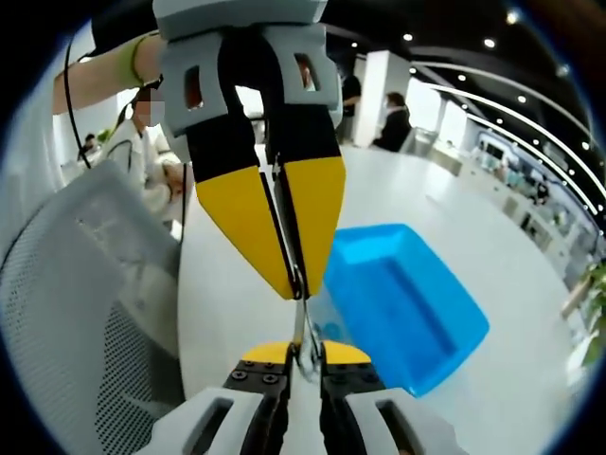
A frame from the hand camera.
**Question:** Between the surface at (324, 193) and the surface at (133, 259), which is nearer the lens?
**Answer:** the surface at (324, 193)

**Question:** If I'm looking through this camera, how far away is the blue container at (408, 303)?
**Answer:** 20.2 cm

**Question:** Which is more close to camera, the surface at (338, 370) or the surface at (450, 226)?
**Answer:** the surface at (338, 370)

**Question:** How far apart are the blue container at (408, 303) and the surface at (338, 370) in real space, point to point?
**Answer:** 16.8 cm

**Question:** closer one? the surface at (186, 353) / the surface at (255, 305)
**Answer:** the surface at (186, 353)

